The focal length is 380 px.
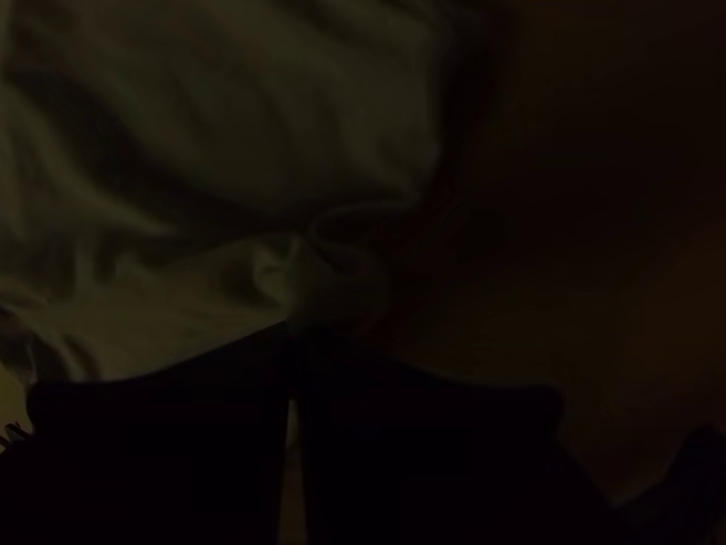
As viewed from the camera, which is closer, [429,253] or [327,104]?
[327,104]

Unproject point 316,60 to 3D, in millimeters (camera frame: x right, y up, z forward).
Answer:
(-11, 59, 94)

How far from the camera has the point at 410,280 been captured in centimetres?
13.8

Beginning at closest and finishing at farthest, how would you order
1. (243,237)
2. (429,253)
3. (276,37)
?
1. (276,37)
2. (243,237)
3. (429,253)

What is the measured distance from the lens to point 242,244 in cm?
11.2

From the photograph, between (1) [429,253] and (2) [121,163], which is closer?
(2) [121,163]

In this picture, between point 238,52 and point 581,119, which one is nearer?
point 238,52

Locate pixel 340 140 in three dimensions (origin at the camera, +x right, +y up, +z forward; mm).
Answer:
(-6, 37, 104)

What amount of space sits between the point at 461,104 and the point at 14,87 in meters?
0.174

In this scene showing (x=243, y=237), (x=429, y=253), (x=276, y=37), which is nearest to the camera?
(x=276, y=37)

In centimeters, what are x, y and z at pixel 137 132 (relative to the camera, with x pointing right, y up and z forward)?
(-7.3, 4.6, 10.3)

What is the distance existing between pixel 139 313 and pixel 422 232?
0.110m

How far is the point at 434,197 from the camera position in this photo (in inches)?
4.97

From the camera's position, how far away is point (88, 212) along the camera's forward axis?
0.109 m

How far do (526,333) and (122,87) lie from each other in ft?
0.579

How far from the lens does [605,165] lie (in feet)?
0.393

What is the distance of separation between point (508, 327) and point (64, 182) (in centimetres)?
17.9

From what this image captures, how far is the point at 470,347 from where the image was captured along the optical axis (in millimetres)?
147

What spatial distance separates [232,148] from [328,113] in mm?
32

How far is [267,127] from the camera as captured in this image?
10.4 cm

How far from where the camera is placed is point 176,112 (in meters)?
0.102

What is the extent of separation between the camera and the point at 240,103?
0.101 m

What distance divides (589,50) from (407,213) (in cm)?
9.7
